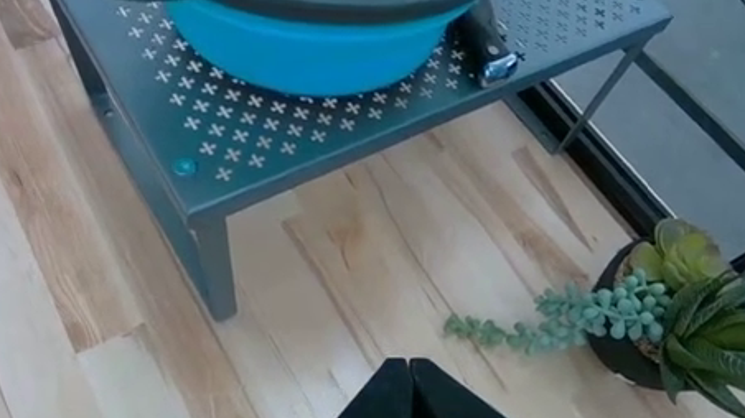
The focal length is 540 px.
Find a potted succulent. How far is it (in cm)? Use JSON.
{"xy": [666, 318], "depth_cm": 30.6}
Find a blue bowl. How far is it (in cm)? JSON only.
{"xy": [294, 56], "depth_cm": 21.1}
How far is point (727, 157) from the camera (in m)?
1.68
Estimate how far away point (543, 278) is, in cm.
39.7
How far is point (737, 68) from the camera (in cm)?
188.7
